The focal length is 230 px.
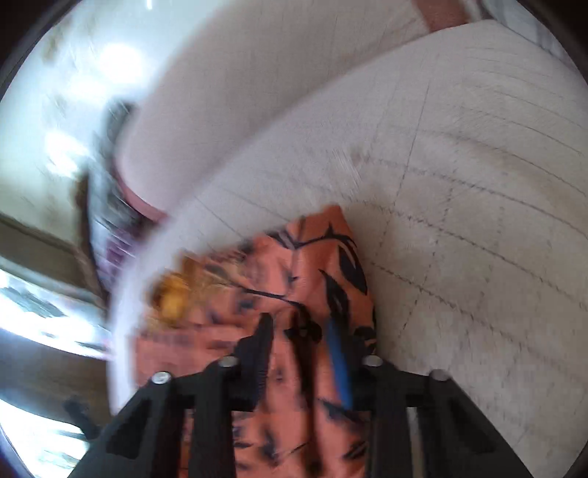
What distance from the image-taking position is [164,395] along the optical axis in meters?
0.05

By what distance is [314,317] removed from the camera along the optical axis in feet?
0.40

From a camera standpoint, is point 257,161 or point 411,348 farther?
point 257,161

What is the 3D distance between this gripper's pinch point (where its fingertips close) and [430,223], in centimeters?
11.7

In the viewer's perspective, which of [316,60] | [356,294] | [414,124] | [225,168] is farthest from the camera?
[225,168]

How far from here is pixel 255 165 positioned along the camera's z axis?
33.1cm

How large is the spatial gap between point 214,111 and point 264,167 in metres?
0.16

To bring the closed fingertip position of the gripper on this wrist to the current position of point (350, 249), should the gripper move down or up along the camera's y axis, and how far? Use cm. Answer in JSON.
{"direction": "up", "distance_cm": 4.0}

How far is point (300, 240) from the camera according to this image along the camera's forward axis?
5.60 inches

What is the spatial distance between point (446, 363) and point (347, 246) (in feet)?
0.34

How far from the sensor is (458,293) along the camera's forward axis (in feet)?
0.39

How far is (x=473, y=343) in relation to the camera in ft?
0.34

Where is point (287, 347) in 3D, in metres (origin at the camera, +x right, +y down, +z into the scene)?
(-0.005, 0.050, 0.114)

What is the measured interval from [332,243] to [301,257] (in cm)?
2.1

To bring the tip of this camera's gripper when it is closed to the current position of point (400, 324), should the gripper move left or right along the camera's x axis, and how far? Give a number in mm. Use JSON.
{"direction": "right", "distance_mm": 70}

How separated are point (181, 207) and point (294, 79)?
1.242 feet

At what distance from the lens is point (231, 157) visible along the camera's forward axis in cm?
39.9

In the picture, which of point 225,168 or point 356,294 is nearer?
point 356,294

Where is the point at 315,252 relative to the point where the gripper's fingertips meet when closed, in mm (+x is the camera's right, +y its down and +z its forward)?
(10, -38, 6)

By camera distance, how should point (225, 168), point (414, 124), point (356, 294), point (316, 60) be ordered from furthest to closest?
point (225, 168)
point (316, 60)
point (414, 124)
point (356, 294)

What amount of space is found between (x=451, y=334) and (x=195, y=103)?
46.6 centimetres

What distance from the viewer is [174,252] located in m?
0.42

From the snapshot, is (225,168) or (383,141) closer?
(383,141)

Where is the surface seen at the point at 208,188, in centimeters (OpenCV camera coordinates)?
(-17.6, -13.2, 41.7)

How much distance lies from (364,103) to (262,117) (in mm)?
183

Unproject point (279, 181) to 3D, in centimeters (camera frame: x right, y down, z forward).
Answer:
(-2.1, -9.2, 27.7)

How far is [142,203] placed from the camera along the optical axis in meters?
0.49
